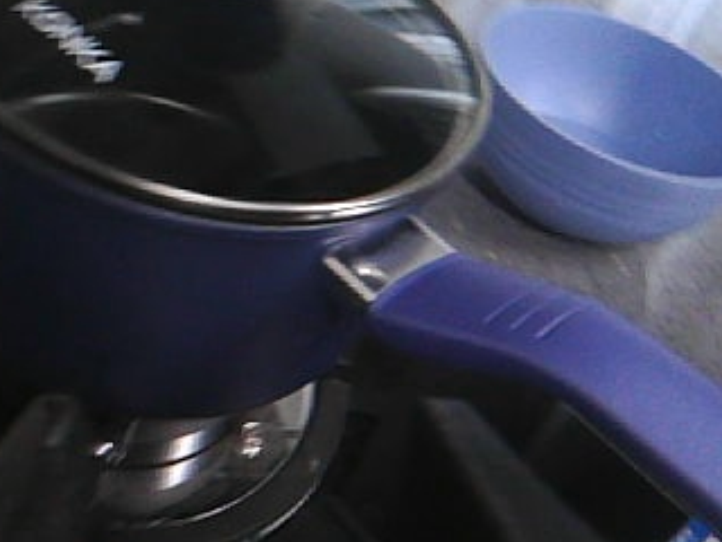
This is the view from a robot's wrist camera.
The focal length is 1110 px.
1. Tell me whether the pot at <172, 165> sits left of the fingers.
yes
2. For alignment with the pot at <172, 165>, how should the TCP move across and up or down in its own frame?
left by 0.017 metres, down by 0.020 metres
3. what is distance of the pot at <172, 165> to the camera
about 0.259 metres
